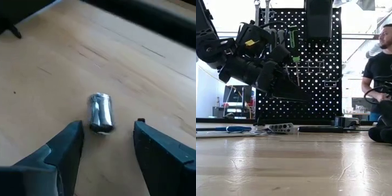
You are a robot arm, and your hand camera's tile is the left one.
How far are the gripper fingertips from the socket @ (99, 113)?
12 mm
